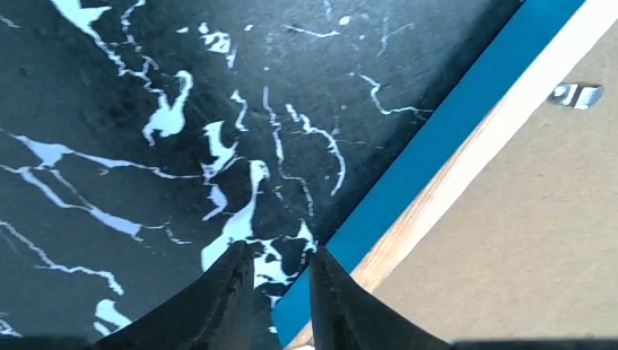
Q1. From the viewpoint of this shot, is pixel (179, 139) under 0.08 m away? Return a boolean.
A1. false

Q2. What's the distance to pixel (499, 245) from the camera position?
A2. Somewhere near 0.204 m.

